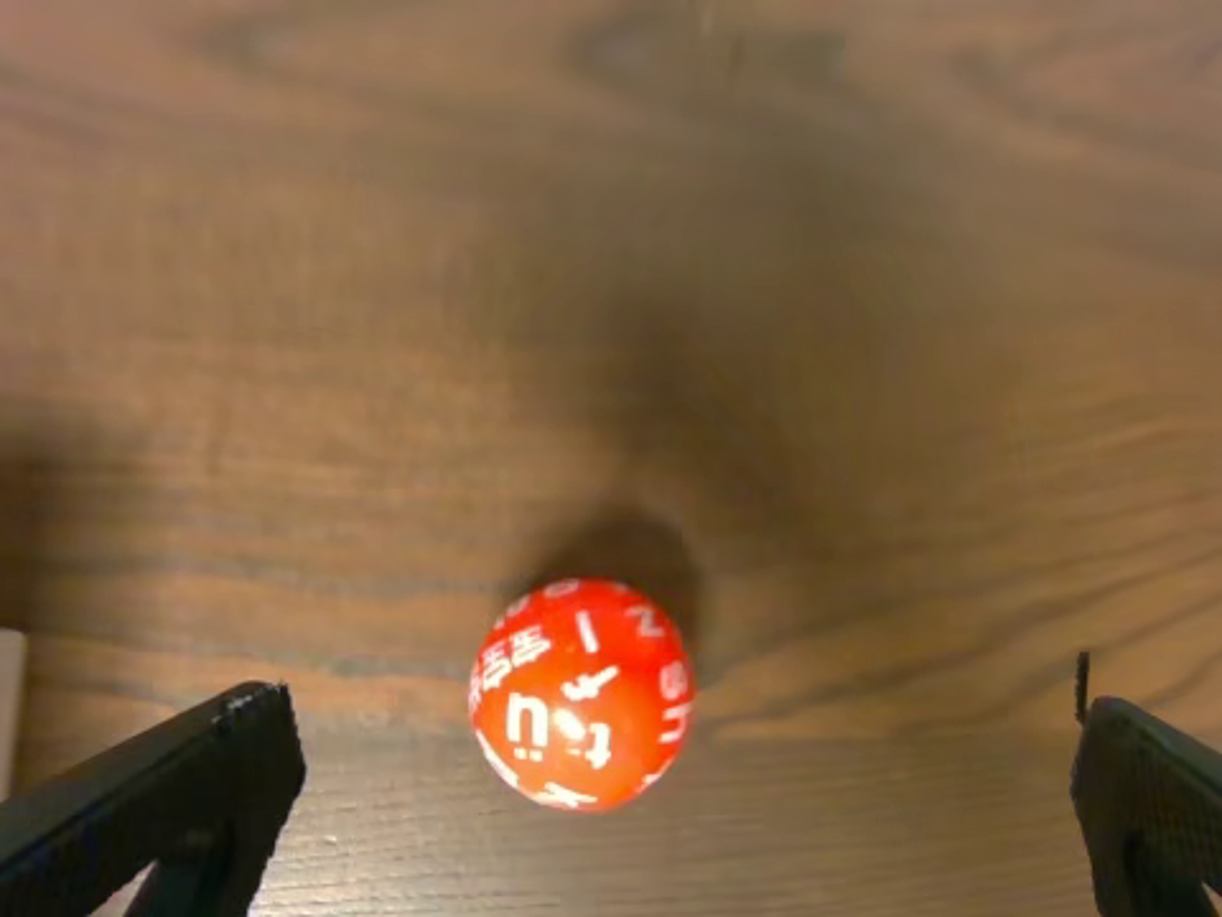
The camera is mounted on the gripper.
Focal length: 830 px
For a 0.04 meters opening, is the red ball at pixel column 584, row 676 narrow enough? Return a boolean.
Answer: False
